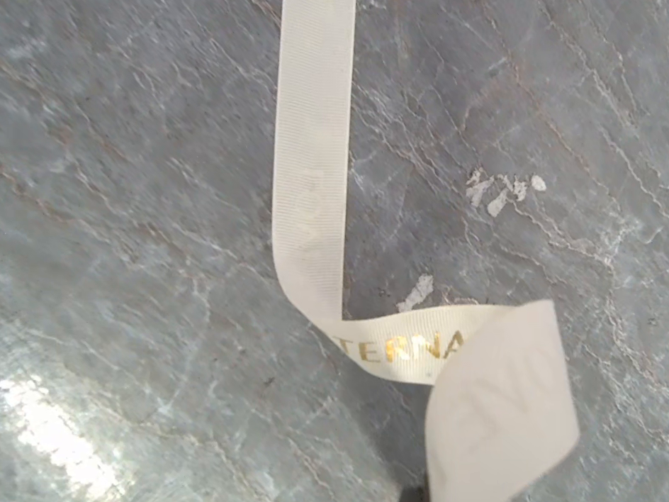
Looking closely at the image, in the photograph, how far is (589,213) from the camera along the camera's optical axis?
19.3 centimetres

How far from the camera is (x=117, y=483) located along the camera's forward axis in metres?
0.17

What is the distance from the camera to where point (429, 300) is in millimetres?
182

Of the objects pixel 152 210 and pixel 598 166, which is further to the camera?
pixel 598 166

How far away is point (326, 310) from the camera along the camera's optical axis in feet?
0.57

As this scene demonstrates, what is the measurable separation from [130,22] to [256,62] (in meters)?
0.04

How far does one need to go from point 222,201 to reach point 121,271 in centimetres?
3.6

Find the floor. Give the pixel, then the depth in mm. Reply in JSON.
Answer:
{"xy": [85, 457], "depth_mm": 164}

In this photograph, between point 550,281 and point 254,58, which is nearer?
point 254,58

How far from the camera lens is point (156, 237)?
165 mm

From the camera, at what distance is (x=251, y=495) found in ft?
0.57

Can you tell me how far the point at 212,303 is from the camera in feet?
0.55

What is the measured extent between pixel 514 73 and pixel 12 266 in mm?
183

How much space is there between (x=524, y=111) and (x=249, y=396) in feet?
0.48

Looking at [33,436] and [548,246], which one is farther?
[548,246]

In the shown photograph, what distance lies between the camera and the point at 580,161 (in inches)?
7.55

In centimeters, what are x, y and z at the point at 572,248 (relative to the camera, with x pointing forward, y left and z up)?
(19.2, -10.3, 0.1)

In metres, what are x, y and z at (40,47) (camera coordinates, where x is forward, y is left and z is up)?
(0.159, 0.084, 0.056)
